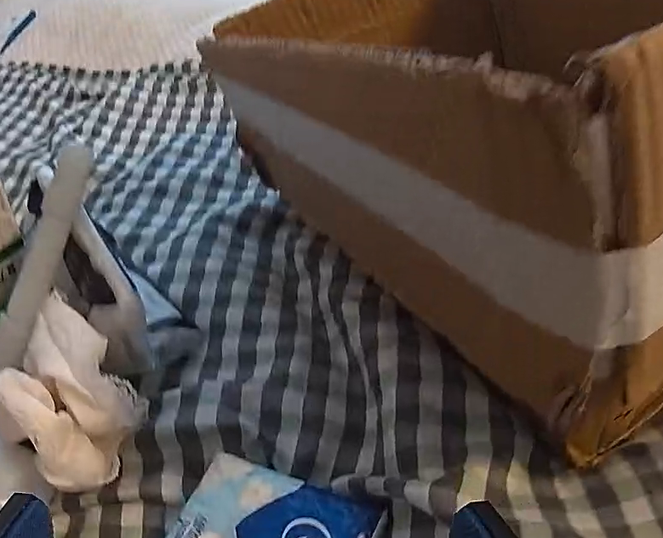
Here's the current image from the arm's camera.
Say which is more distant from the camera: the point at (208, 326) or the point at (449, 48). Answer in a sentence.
The point at (449, 48) is further.

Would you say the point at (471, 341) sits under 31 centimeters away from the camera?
Yes.

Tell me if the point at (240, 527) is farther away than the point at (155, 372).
No.

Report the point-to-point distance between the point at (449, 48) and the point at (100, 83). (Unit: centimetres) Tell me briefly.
Somewhere around 34.8 centimeters.

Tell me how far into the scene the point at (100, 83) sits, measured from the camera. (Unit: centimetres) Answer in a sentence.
The point at (100, 83) sits about 49.0 centimeters away.

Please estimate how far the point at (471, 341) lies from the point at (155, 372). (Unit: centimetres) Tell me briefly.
Around 14.8 centimeters, point to point.

